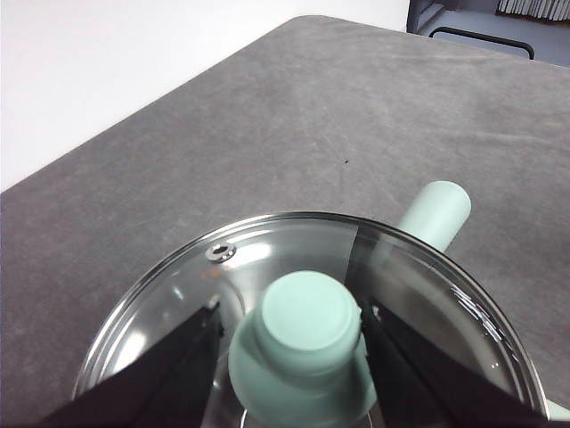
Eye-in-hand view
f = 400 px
[INFO] gripper approach distance the lid at 232,263: 7 cm
[INFO] the lid at 232,263 sideways distance from gripper: 3 cm left
